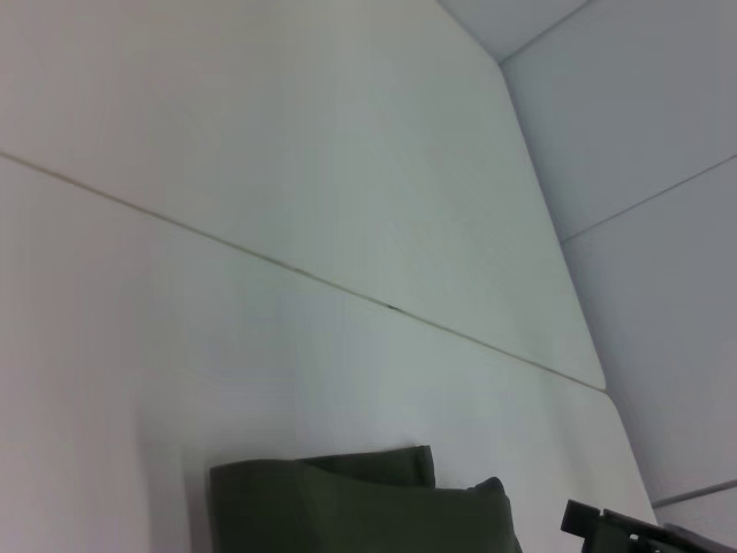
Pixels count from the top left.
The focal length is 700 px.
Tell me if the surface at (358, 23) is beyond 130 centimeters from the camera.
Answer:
no
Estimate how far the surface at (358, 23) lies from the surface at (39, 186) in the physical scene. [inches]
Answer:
19.4 inches
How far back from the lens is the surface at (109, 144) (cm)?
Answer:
39.8 centimeters
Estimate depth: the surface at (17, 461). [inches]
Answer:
11.1 inches
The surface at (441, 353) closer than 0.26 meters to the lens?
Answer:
no
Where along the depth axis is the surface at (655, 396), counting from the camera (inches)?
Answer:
35.0 inches
